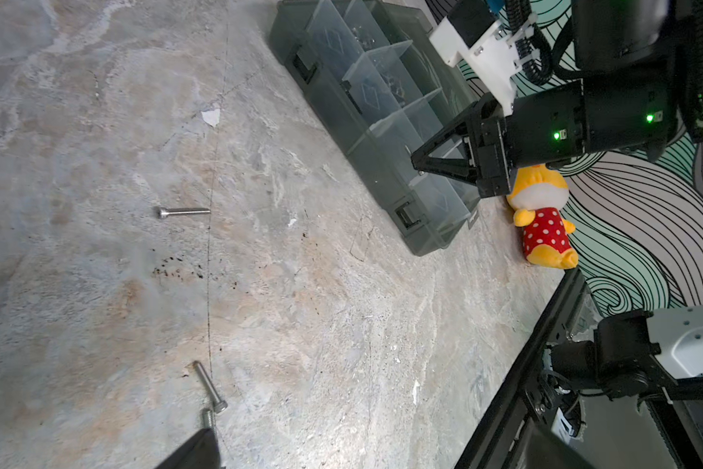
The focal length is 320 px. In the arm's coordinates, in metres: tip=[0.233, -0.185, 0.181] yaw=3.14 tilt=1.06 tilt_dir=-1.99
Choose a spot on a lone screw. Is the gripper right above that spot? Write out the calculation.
Lone screw: at (183, 211)
Going straight down, the gripper lands at: (227, 428)
Error right in the image ≈ -0.060 m
Error up in the image ≈ 0.141 m
Image right, in the arm's axes = (cos(yaw), sin(yaw)) = (cos(3.14), sin(3.14)) = (-1.000, 0.002)
Image up, in the arm's axes = (-sin(yaw), cos(yaw)) = (-0.002, -1.000)
Move = error right × image right + error up × image up = -0.060 × (-1.000, 0.002) + 0.141 × (-0.002, -1.000) = (0.060, -0.141) m
Goal = tip + move = (0.233, -0.185) + (0.060, -0.141) = (0.293, -0.326) m
Length of the move = √(0.060² + (-0.141)²) = 0.153 m
Lined up (within 0.02 m)? 0.153 ≥ 0.02, so no
